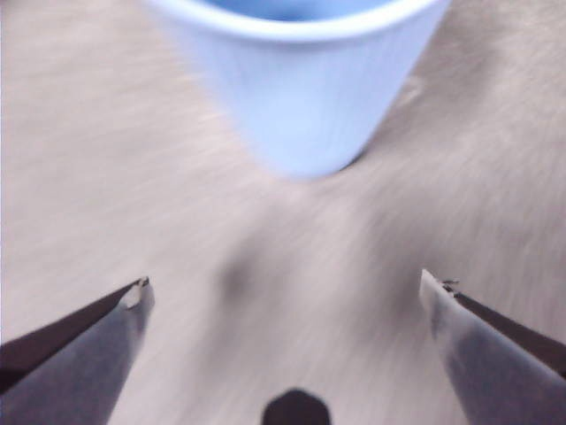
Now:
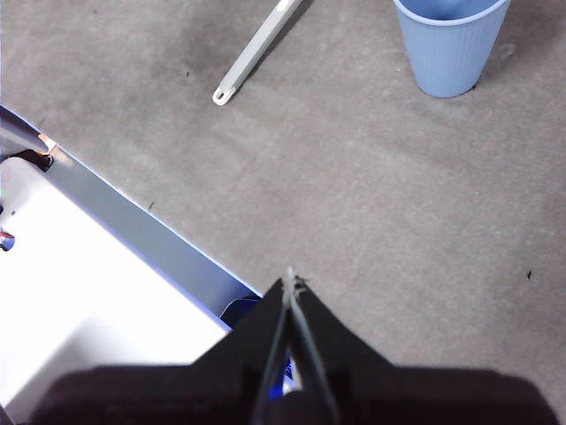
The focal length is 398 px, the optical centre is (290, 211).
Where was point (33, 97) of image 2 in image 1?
out of view
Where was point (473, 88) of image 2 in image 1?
[355, 162]
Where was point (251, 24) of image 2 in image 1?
out of view
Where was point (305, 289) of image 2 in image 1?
on the gripper
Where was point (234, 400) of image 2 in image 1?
on the gripper
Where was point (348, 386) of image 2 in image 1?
on the gripper
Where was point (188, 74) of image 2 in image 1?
out of view
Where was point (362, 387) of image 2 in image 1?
on the gripper
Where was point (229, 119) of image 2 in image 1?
out of view
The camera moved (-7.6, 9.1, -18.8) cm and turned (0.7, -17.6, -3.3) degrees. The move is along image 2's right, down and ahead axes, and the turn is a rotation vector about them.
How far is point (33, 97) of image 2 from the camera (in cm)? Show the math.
Match in image 1: out of view, so can't triangulate
Depth by eye ~ 53.4 cm
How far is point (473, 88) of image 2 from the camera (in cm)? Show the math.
Match in image 1: (355, 162)
Lens distortion: small
With the camera's turn undone = (355, 162) rotated by (-0.7, 17.6, 3.3) degrees = (494, 170)
Shift in y = 170 - 88 = 82 px
Pixels from centre = 170 - 211 = -41 px
Depth = (focal length * move down - pixels from centre * move ahead) / shift = (398 * 9.1 - (-41) * (-18.8)) / 82 = (3621.8 - 770.8) / 82 = 2851 / 82 = 34.8 cm
